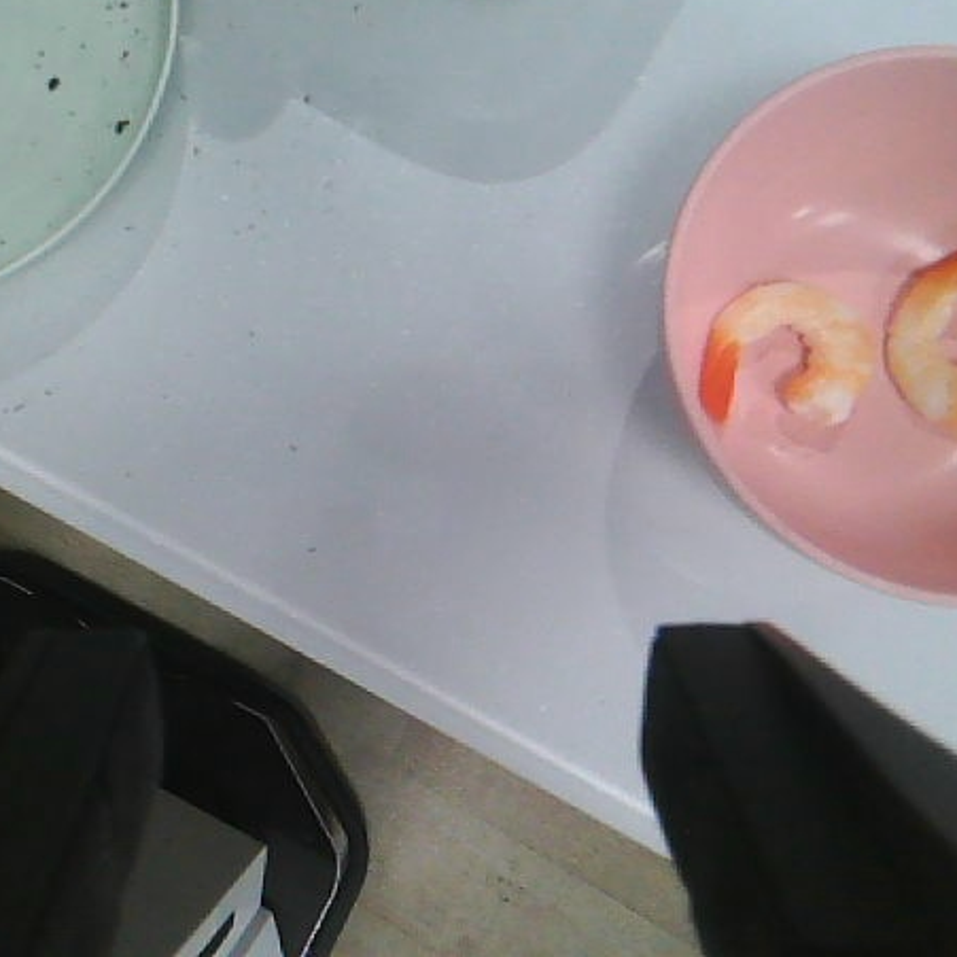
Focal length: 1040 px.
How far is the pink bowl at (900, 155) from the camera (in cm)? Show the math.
True size ≈ 12.3 cm
Edge pixels: (863, 56), (863, 580)
Apparent size = 580 - 56 = 524 px
Depth = focal length * true size / apparent size = 1040 * 12.3 / 524 = 24.4 cm
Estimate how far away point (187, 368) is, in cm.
29.3
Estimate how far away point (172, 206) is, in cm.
30.1
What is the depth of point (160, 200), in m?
0.301
